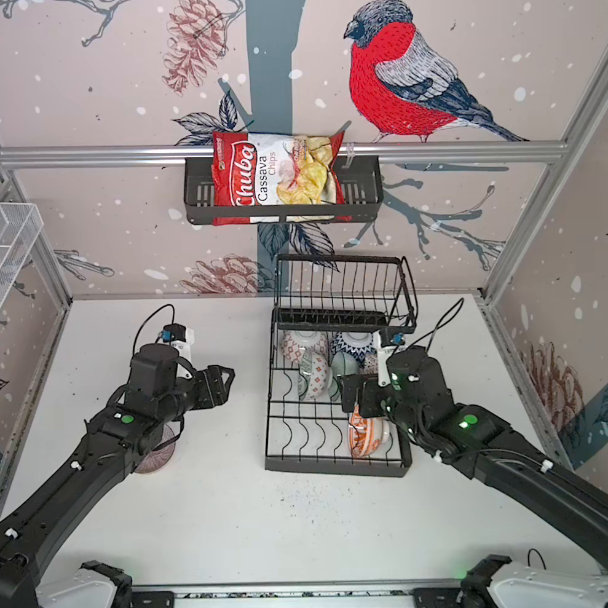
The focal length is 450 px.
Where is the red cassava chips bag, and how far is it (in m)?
(256, 179), 0.883 m
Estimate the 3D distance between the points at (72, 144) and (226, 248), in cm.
42.4
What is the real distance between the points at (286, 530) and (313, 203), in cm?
63.5
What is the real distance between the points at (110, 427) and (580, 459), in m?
0.958
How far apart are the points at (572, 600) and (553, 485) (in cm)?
16.0
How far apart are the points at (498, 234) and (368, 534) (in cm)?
80.0
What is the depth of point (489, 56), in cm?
83.7
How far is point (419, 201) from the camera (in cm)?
106.7
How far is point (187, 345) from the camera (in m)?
0.746
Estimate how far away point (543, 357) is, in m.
1.053
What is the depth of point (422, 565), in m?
0.813
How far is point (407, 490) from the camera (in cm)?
88.3
